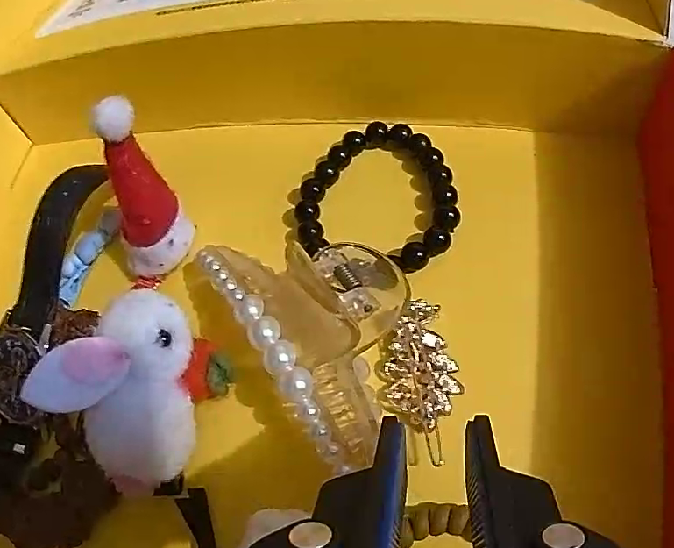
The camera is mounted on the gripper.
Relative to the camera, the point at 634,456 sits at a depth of 0.141 meters.
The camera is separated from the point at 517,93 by 0.191 meters.
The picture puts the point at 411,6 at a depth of 0.180 meters.
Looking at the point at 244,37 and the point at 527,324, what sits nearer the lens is the point at 527,324.
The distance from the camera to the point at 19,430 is 0.178 meters.
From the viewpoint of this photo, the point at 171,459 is 0.146 meters away.
